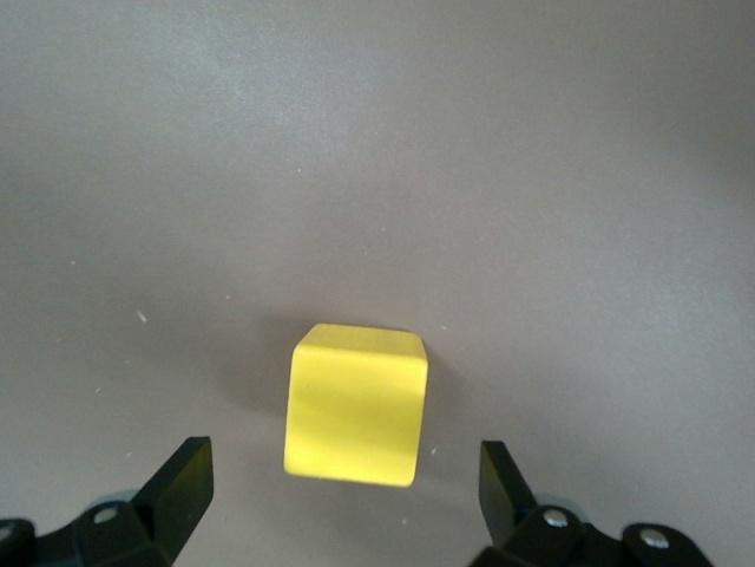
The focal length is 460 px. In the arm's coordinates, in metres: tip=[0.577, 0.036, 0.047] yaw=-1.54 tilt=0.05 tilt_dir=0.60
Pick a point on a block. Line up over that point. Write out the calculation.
Block: at (354, 405)
Spot straight below the gripper: (350, 451)
Gap right in the image ≈ 0.002 m
Gap up in the image ≈ 0.018 m
Image right, in the arm's axes = (cos(yaw), sin(yaw)) = (cos(-1.54), sin(-1.54)) = (0.031, -1.000)
Image up, in the arm's axes = (-sin(yaw), cos(yaw)) = (1.000, 0.031)
Move = gap right × image right + gap up × image up = 0.002 × (0.031, -1.000) + 0.018 × (1.000, 0.031) = (0.018, -0.001) m
New position = tip + move = (0.577, 0.036) + (0.018, -0.001) = (0.595, 0.035) m
Distance to move = √(0.018² + (-0.001)²) = 0.018 m
Lined up before the move (within 0.02 m)? 0.018 < 0.02, so yes
